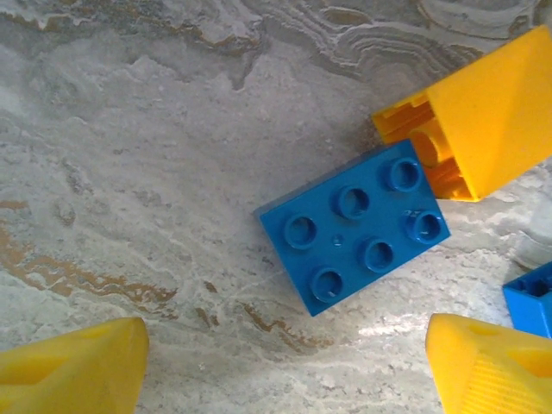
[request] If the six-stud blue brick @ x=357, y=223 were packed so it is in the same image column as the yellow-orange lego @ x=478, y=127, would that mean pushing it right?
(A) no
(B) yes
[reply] (B)
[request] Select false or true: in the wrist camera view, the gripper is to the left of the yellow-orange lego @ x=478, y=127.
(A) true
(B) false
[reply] (A)
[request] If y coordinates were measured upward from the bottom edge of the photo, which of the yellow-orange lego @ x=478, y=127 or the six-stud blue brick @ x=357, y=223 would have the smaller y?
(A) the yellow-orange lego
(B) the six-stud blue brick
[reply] (B)
